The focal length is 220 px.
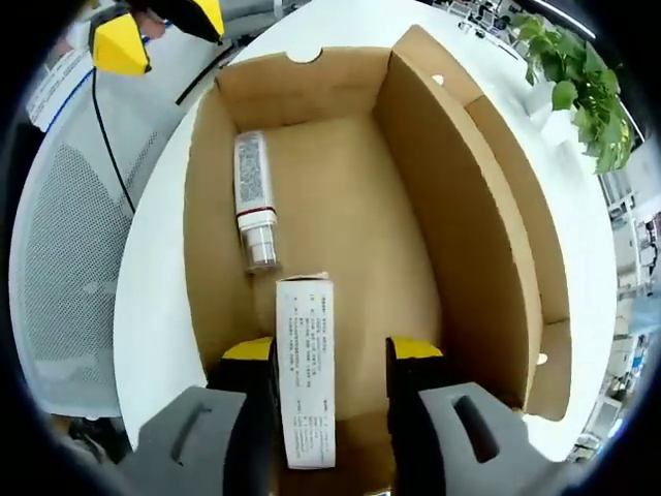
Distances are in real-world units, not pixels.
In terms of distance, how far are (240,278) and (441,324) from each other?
6.29 inches

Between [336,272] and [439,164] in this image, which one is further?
[336,272]

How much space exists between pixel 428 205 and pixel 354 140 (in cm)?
9.7

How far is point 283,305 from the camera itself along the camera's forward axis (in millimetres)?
96

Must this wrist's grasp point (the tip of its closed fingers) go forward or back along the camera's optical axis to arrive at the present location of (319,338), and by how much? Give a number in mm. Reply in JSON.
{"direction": "back", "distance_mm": 35}

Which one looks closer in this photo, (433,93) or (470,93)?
(433,93)

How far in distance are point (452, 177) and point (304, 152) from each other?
0.13 m

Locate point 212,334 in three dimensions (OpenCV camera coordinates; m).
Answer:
(-0.053, 0.040, 0.080)

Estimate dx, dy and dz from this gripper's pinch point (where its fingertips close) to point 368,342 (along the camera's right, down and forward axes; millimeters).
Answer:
(17, 19, 23)

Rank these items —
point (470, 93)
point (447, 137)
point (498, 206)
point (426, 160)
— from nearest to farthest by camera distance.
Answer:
point (498, 206), point (447, 137), point (426, 160), point (470, 93)

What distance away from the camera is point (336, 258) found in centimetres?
16.6

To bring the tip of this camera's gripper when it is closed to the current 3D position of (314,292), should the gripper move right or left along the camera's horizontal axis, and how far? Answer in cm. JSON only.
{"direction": "left", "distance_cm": 1.9}

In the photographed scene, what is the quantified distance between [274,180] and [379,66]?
0.14 metres

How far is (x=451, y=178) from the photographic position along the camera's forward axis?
0.403 ft

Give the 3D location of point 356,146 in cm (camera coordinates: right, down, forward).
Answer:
(2.5, -9.5, 19.5)

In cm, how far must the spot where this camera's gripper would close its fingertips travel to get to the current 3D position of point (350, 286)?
4.1

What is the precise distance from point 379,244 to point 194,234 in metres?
0.13

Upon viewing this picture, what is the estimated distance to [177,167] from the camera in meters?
0.19

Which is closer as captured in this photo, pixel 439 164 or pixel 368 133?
pixel 439 164

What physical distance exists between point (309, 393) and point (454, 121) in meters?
0.18

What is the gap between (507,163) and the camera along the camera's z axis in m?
0.18

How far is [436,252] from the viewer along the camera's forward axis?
0.525ft

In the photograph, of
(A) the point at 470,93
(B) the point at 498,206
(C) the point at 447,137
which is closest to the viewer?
(B) the point at 498,206

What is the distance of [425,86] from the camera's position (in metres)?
0.11

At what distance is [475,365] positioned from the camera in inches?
4.51

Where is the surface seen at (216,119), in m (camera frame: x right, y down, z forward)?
(-0.084, -0.091, 0.124)

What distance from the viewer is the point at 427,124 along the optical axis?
0.13 m
